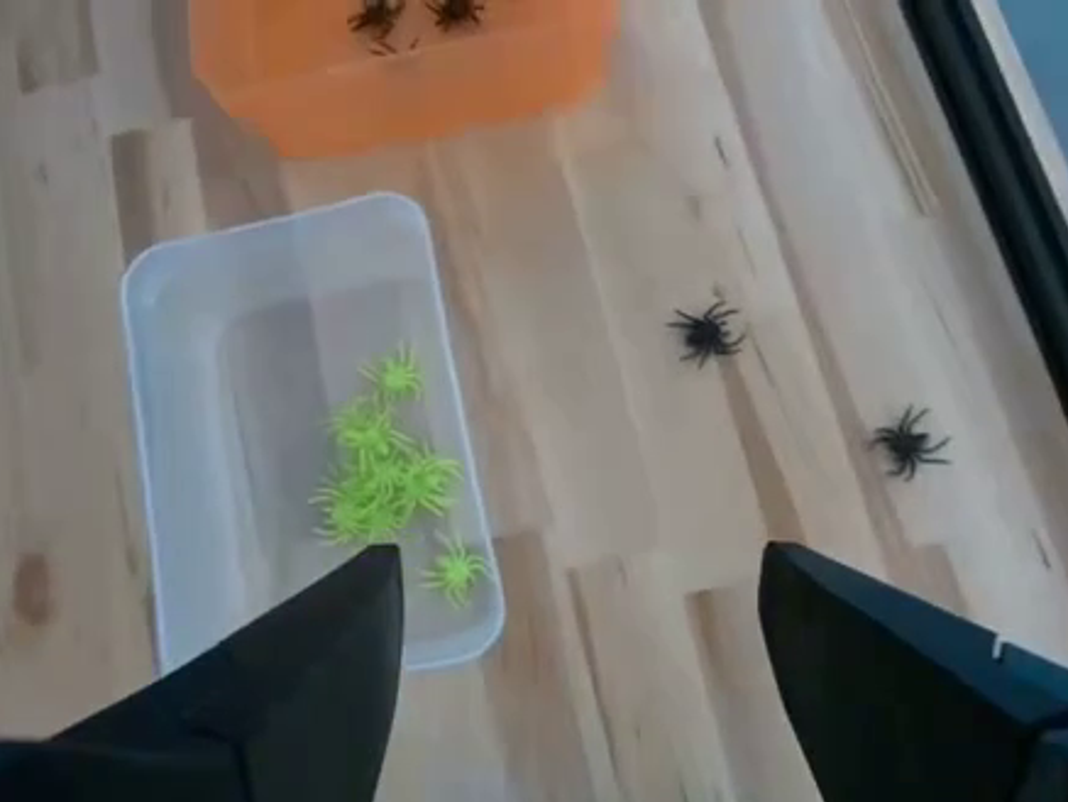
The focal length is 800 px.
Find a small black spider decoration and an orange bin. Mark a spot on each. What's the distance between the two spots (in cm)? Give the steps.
Small black spider decoration: pixel (907, 443), depth ≈ 34.9 cm
Orange bin: pixel (338, 89), depth ≈ 34.7 cm
Gap in the image plane ≈ 29.5 cm
Depth gap = 34.9 − 34.7 = 0.2 cm
Total distance = √(gap in the image plane² + depth gap²) = √(29.5² + 0.2²) = 29.5 cm
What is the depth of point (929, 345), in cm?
35.7
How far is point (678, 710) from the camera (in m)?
0.334
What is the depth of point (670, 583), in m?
0.344
